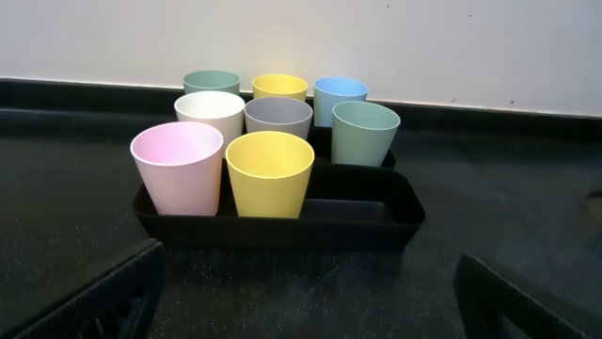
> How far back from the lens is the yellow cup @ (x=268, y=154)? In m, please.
Roughly 0.309 m.
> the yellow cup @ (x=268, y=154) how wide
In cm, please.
Roughly 6.8 cm.
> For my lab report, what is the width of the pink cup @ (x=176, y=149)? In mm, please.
Roughly 68 mm.
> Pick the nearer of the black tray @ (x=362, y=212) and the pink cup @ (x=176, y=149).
The pink cup.
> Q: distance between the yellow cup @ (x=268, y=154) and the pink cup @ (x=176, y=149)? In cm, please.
Roughly 8.9 cm.
